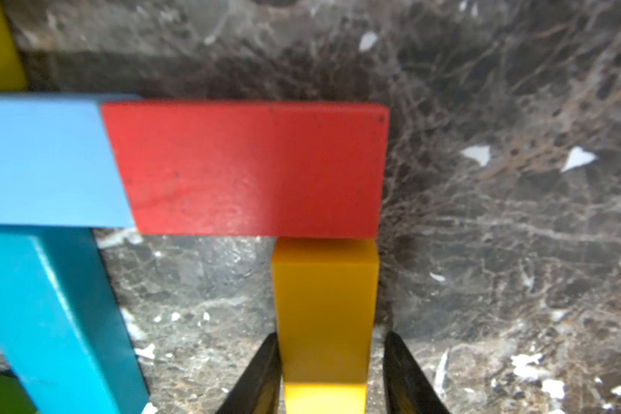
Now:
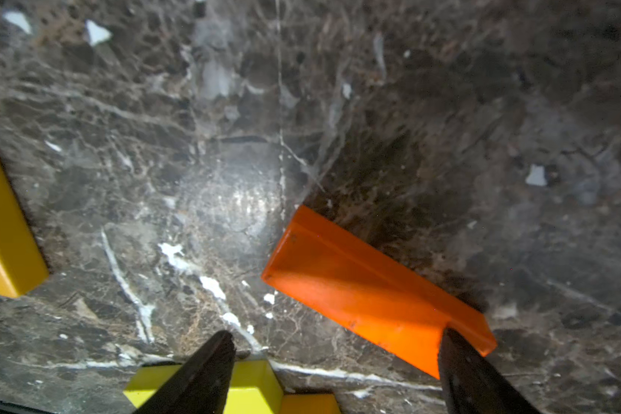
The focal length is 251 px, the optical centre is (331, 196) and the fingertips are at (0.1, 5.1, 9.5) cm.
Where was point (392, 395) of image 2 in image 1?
out of view
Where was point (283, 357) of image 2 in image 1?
out of view
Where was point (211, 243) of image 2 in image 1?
[583, 347]
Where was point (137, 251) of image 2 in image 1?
[479, 367]
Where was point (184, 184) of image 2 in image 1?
[588, 296]
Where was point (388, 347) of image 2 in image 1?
out of view
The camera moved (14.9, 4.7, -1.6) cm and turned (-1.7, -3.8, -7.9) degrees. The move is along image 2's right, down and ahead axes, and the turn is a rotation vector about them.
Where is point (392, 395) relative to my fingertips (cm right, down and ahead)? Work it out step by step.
Same point in image 1: out of view, so can't triangulate
Depth by eye ≈ 13.5 cm
Right of the camera ≈ 3.3 cm
Down from the camera ≈ 10.0 cm
From the fingertips = (right, down, depth) − fingertips = (3.3, 10.0, 13.5) − (0.1, 5.1, 9.5) = (3.2, 4.9, 4.0) cm
Would closing now pinch that exact spot? no
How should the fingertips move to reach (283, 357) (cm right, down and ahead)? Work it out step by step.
Same point in image 1: out of view, so can't triangulate
Depth by eye ≈ 13.4 cm
Right of the camera ≈ -2.5 cm
Down from the camera ≈ 8.0 cm
From the fingertips = (right, down, depth) − fingertips = (-2.5, 8.0, 13.4) − (0.1, 5.1, 9.5) = (-2.6, 2.9, 3.9) cm
Would closing now pinch that exact spot? no
